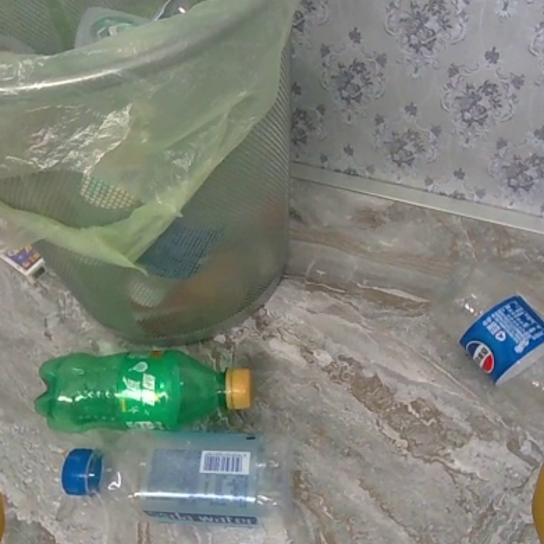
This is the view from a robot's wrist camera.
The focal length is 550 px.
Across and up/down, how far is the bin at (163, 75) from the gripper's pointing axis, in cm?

In the gripper's frame, pointing the fingers straight at the bin at (163, 75) calls for a shift of 4 centimetres to the left and 5 centimetres up.

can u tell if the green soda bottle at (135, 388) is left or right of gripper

From the hand's current position, the green soda bottle at (135, 388) is to the left.

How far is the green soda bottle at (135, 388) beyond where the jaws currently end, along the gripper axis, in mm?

Measured along the approach axis, the fingertips are short of the green soda bottle at (135, 388) by 253 millimetres.

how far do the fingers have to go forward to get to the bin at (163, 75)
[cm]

Measured along the approach axis, the fingertips are short of the bin at (163, 75) by 19 centimetres.

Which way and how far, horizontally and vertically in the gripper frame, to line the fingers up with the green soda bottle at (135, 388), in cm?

To center the green soda bottle at (135, 388) on the tool axis, the gripper moves 9 centimetres to the left and 16 centimetres down.

